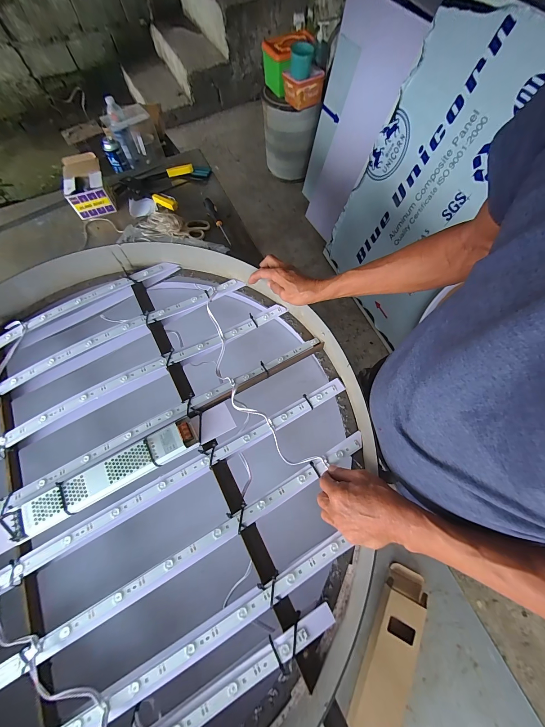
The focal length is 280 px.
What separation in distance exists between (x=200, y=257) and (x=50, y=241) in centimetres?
57.9

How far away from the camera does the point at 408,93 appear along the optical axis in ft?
3.565

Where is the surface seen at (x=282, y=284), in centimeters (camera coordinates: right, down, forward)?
(1.8, -14.6, 51.7)

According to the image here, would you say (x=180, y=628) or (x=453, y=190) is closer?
(x=180, y=628)

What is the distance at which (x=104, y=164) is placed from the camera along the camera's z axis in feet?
4.528

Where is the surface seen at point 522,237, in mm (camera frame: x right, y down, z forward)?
(181, -91, 201)

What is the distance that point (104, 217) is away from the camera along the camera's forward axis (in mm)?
874

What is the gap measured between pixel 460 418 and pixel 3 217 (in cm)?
133.3

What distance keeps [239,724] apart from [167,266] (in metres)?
0.793

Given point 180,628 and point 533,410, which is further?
point 180,628

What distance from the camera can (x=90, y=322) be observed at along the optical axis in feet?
2.124

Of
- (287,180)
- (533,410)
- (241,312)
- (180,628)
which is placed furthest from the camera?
(287,180)

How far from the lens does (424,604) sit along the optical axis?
0.453 meters

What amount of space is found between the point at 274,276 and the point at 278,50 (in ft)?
6.281

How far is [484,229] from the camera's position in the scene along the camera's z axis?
1.120ft

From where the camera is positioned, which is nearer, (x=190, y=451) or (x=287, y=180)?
(x=190, y=451)

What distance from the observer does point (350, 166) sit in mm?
1682

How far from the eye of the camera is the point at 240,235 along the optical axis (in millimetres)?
831

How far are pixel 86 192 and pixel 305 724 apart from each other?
1.202 meters

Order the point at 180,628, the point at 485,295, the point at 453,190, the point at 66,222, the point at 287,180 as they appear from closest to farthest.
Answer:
the point at 485,295 → the point at 180,628 → the point at 66,222 → the point at 453,190 → the point at 287,180

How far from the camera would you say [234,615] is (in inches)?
14.94

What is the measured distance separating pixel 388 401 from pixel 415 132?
128.9 cm

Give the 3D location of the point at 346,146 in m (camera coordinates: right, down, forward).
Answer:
(0.439, -1.276, 1.633)
